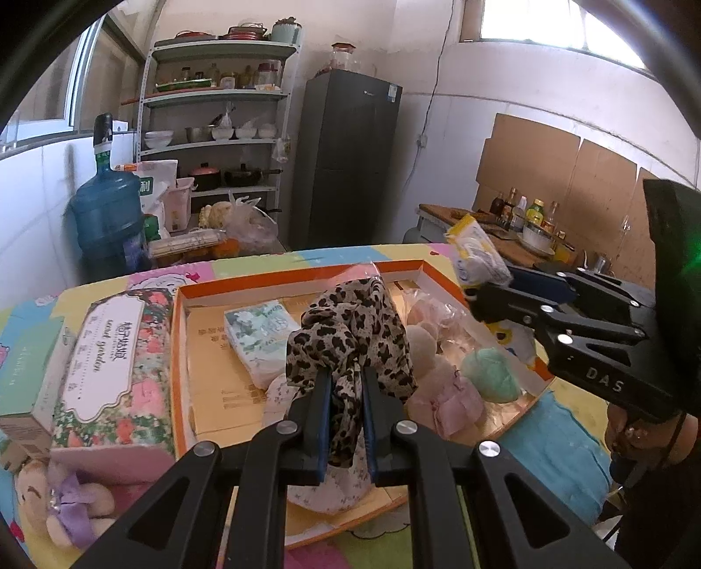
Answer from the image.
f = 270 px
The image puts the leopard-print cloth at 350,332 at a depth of 0.122 m.
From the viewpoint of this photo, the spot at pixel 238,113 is 1.439 m away.
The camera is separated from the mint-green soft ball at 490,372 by 0.180 m.
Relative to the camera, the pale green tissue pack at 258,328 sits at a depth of 0.203 m.
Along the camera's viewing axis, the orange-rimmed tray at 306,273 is 0.279 m out.
